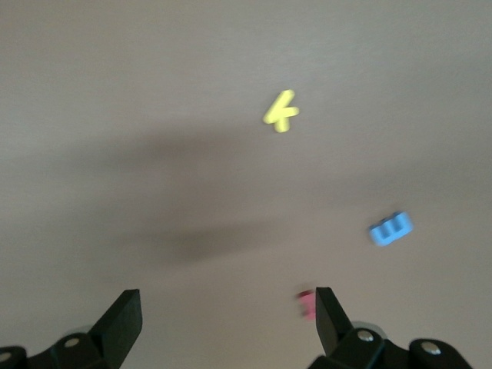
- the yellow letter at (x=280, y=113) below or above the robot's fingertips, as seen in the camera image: Above
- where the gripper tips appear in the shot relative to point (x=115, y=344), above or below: Above
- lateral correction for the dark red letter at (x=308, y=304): Right
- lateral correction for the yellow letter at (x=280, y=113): Right
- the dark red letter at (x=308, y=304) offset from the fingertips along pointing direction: 14 cm
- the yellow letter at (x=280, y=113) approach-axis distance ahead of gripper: 11 cm
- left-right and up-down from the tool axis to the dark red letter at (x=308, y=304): Right: 8 cm and down: 8 cm
